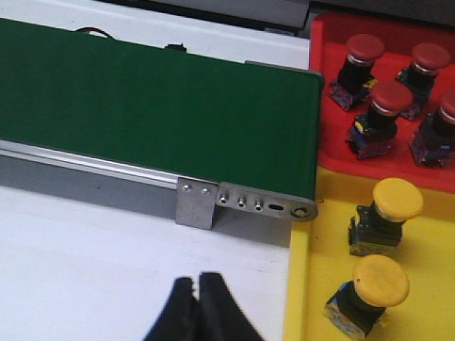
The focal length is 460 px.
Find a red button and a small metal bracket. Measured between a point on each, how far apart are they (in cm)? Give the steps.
Red button: at (365, 47), depth: about 46.9 cm
Small metal bracket: at (195, 195), depth: about 38.5 cm
Gap in the image plane: about 22.5 cm
Depth gap = 46.9 - 38.5 = 8.4 cm
Distance = sqrt(gap in the image plane^2 + depth gap^2) = sqrt(22.5^2 + 8.4^2) = 24.0 cm
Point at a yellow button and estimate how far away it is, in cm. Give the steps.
Location: (381, 285)
Edge pixels: (353, 280), (408, 280)
Size in pixels = 408 - 353 = 55 px
Physical size: about 3.7 cm
Depth = focal length * physical size / size in pixels = 460 * 3.7 / 55 = 30.9 cm
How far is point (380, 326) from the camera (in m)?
0.380
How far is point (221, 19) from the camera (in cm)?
61.1
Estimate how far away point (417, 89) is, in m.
0.494
